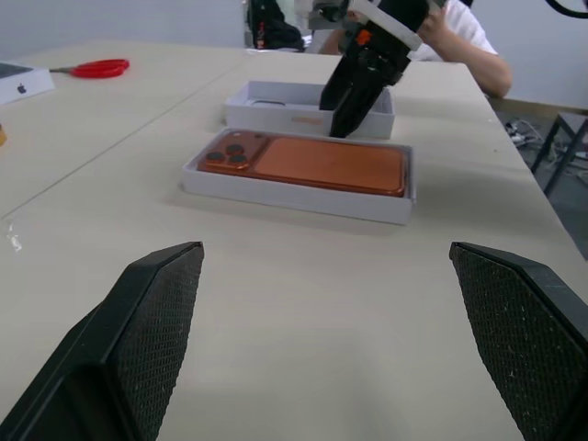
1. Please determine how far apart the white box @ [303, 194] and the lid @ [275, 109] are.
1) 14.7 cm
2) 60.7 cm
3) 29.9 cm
1)
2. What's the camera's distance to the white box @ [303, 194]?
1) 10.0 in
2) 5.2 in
1)
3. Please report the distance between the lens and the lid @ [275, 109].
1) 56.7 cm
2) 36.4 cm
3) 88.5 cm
2)
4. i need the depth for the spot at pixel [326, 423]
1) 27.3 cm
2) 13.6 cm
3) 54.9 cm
2)
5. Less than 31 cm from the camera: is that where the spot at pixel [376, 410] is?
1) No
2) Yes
2)
